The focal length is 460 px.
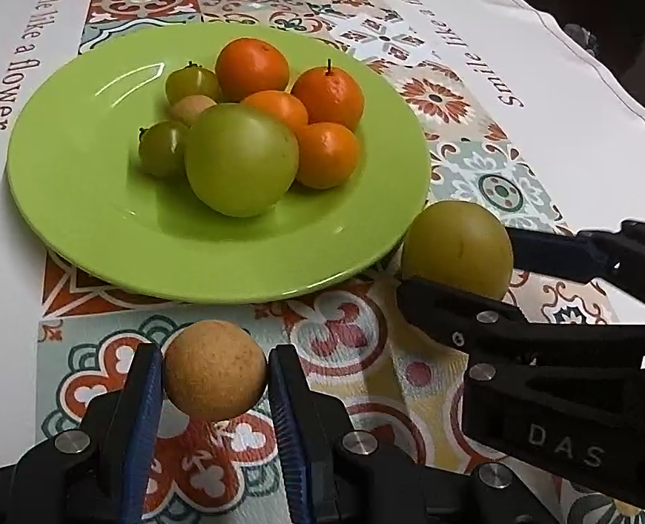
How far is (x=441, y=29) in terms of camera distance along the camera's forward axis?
1.307 ft

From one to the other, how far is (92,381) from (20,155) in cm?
11.7

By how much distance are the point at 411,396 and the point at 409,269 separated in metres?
0.050

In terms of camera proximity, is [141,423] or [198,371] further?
[198,371]

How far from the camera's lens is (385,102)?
0.843ft

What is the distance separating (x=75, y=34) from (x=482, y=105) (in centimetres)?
32.3

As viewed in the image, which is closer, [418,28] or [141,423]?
[141,423]

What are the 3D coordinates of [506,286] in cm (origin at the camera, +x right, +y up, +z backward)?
(7.7, -1.0, -17.9)

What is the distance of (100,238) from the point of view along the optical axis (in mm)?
167

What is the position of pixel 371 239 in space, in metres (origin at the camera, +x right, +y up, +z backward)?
(0.021, 0.009, -0.192)

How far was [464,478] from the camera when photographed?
8.1cm

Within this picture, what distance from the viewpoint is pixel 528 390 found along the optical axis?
0.098 meters

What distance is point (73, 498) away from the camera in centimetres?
6.3

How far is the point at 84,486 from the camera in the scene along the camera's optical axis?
0.219 feet

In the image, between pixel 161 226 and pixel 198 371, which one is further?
pixel 161 226

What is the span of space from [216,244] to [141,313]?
0.042 metres

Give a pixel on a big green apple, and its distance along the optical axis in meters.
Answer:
(241, 159), 0.171 meters

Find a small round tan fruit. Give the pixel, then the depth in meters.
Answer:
[215,380], 0.109 meters

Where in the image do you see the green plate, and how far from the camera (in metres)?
[87, 184], 0.189 metres

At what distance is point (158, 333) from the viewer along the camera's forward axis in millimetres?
168
